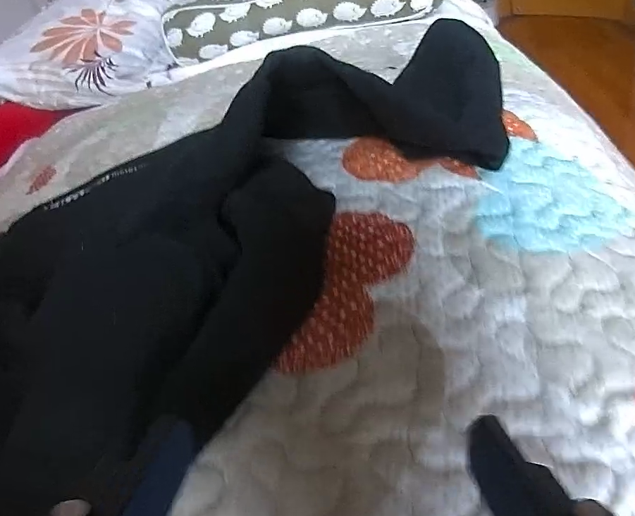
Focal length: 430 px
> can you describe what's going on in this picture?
a black piece of clothing is lying loosely across a quilted bedspread with orange and light blue patches. there are patterned pillows at the far end of the bed and a bit of wooden floor at the top right. the dark gripper tips show at the bottom edge.
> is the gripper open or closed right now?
it's open
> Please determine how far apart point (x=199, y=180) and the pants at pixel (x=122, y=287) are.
Approximately 0.060 m.
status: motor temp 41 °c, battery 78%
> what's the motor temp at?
the motor temp is 41 °c.
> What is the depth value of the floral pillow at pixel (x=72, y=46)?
Approximately 0.586 m.
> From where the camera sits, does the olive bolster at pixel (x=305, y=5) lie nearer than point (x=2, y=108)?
Yes.
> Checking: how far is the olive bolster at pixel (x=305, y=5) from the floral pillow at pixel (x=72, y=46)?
Approximately 0.398 m.
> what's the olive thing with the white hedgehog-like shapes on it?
it looks like a pillow or cushion.
